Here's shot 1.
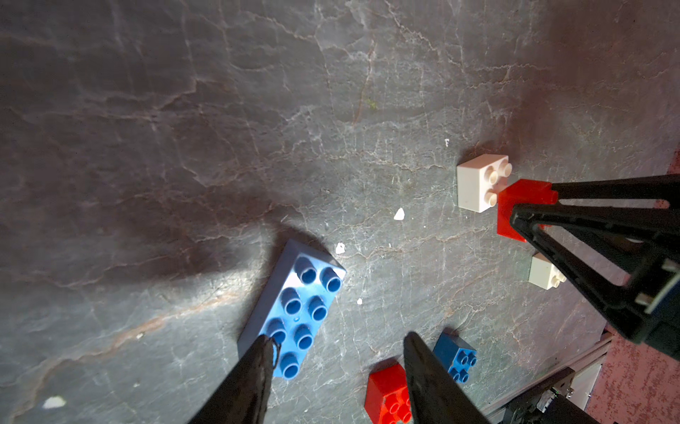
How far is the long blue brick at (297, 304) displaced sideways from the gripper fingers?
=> left by 20 mm
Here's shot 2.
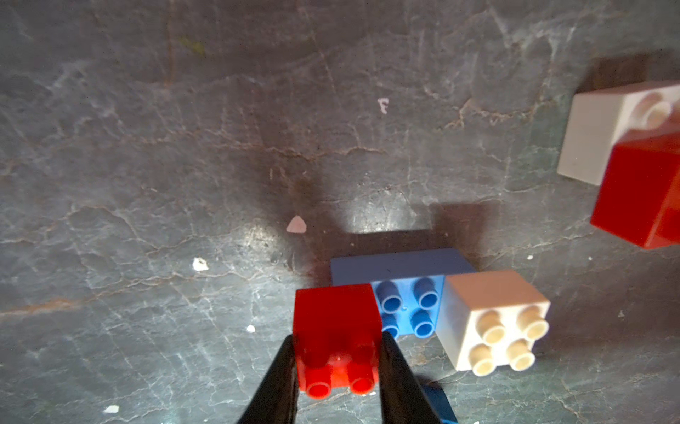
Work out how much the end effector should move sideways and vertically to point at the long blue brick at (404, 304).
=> right by 29 mm / up by 6 mm
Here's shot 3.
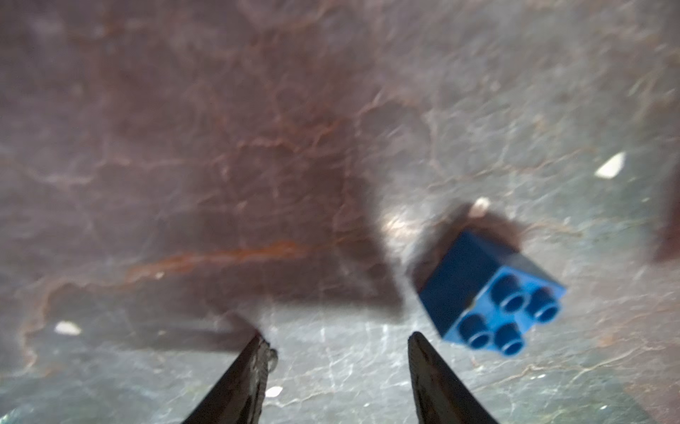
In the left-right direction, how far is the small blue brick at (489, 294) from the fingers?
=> right by 46 mm
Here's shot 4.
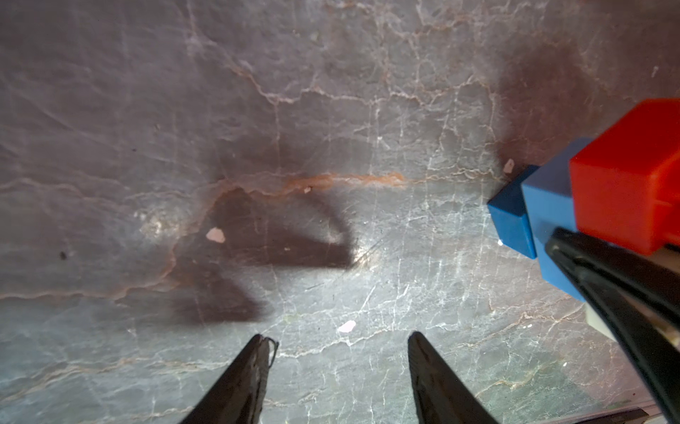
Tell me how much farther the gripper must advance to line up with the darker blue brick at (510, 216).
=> around 41 mm
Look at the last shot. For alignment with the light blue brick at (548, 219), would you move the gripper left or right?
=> right
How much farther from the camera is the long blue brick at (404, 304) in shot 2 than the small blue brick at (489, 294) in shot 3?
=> 33 mm
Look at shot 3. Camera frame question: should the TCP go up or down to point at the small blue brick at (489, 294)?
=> up
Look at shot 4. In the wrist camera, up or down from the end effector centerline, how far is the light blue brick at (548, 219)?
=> up by 40 mm
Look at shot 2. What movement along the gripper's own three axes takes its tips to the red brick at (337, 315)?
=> left by 0 mm / up by 17 mm / back by 1 mm
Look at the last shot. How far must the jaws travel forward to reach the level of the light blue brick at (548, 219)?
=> around 25 mm
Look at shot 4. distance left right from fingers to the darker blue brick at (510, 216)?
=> right by 84 mm
